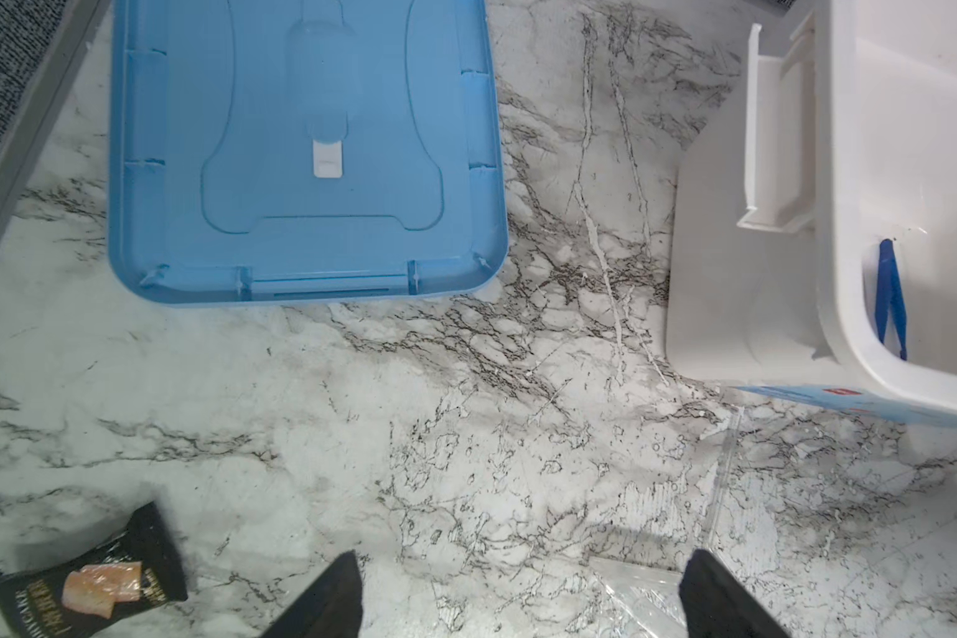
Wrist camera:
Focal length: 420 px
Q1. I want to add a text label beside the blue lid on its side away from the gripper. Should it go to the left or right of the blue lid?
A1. Left

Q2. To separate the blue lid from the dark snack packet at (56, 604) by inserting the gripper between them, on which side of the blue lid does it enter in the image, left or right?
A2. Left

